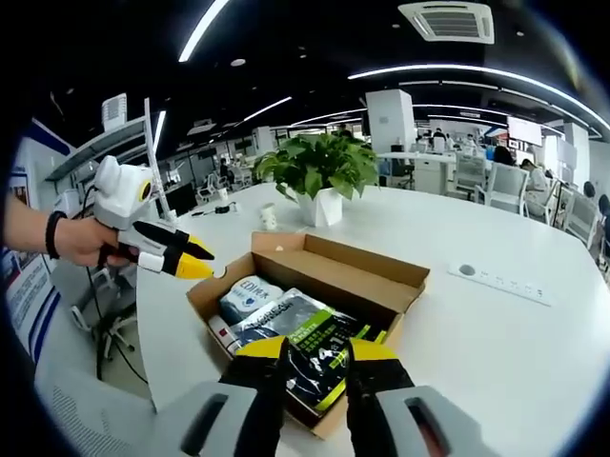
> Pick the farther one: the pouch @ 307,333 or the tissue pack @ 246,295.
The tissue pack, I'd say.
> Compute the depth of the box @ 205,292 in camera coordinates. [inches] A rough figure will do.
That's 12 in.
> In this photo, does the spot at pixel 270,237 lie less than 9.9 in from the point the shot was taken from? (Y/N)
N
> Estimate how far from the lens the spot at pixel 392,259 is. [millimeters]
The depth is 355 mm.
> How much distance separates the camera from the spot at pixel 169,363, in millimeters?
About 237 mm from the camera.
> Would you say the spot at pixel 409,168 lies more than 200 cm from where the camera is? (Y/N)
Y
